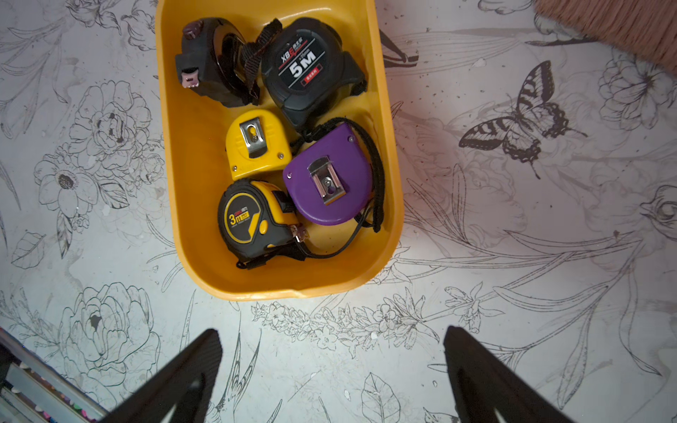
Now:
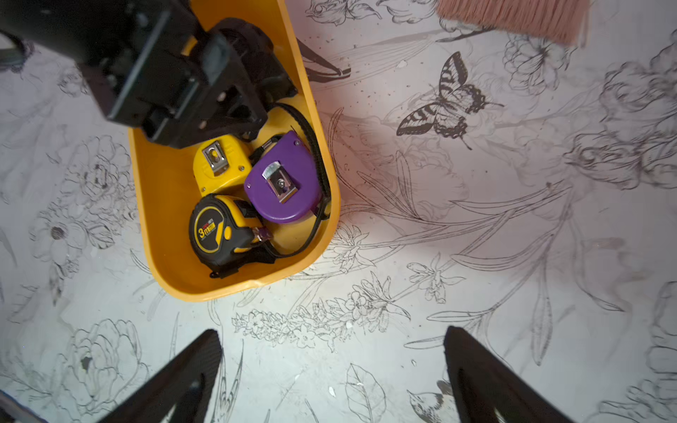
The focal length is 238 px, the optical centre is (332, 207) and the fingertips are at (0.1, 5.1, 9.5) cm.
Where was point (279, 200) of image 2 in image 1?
[324, 201]
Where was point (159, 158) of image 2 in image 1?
[190, 124]
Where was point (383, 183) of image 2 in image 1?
[434, 197]
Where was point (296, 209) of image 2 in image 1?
[340, 214]
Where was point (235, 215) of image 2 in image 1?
[273, 209]
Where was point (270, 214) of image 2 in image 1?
[310, 212]
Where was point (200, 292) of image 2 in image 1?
[230, 289]
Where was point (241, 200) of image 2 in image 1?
[279, 191]
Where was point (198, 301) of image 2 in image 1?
[229, 300]
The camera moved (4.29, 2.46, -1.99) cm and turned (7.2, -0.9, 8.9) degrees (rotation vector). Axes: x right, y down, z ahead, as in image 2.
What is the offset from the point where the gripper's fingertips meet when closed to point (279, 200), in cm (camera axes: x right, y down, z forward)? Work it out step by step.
Match in image 1: (324, 201)
Lens distortion: small
Corrected for the turn = (324, 201) rotated by (-7.2, 0.9, -8.9) degrees = (329, 232)
Disparity in x = 329 - 279 = 50 px
Pixels from centre = 329 - 332 = -3 px
Depth = (focal length * move right - pixels from centre * move ahead) / disparity = (238 * 4.29 - (-3) * (-1.99)) / 50 = (1021.02 - 5.97) / 50 = 1015.05 / 50 = 20.3 cm
Right of the camera = (x - centre x) * depth / focal length = (279 - 332) * 20.3 / 238 = -4.5 cm
Down from the camera = (y - centre y) * depth / focal length = (200 - 207) * 20.3 / 238 = -0.6 cm
Offset = (right, down, depth) - fingertips = (-4.5, -0.6, 20.3) - (0.1, 5.1, 9.5) = (-4.6, -5.7, 10.8) cm
Between the fingers? no
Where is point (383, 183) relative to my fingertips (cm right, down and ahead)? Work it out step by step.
Match in image 1: (434, 197)
Lens distortion: small
Corrected for the turn = (434, 197) rotated by (-7.2, 0.9, -8.9) degrees = (438, 211)
Disparity in x = 438 - 383 = 55 px
Pixels from centre = 438 - 332 = 106 px
Depth = (focal length * move right - pixels from centre * move ahead) / disparity = (238 * 4.29 - 106 * (-1.99)) / 55 = (1021.02 - (-210.94)) / 55 = 1231.96 / 55 = 22.4 cm
Right of the camera: about 4.8 cm
Down from the camera: about -2.1 cm
Offset = (right, down, depth) - fingertips = (4.8, -2.1, 22.4) - (0.1, 5.1, 9.5) = (4.7, -7.2, 12.9) cm
Between the fingers? no
